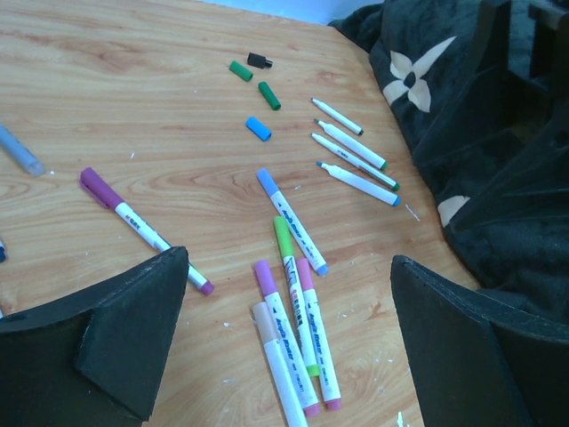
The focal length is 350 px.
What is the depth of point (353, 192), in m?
0.408
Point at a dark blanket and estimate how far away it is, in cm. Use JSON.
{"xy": [418, 40], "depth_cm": 52.5}
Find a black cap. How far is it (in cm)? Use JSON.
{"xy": [255, 60], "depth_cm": 46.6}
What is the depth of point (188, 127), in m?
0.362
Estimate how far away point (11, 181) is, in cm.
25.8
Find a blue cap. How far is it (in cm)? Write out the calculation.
Position in the image: (258, 128)
Edge pixels: (248, 119), (269, 138)
Size in the image = sqrt((269 - 248)^2 + (138 - 119)^2) = 28 px
Actual size ≈ 3.4 cm
Depth = focal length * actual size / size in the image = 350 * 3.4 / 28 = 42.5 cm
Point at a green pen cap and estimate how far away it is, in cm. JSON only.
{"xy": [281, 227], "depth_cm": 32.4}
